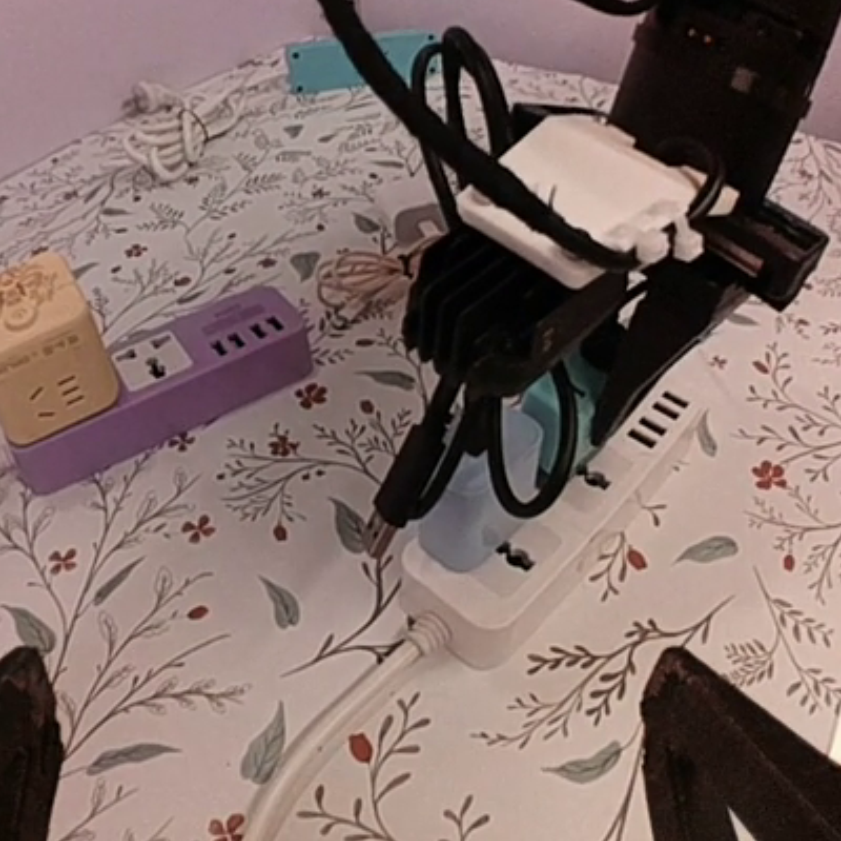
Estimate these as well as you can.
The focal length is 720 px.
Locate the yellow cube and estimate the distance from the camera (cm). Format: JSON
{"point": [34, 341], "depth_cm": 26.8}
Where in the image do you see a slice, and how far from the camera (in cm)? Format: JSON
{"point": null, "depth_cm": null}
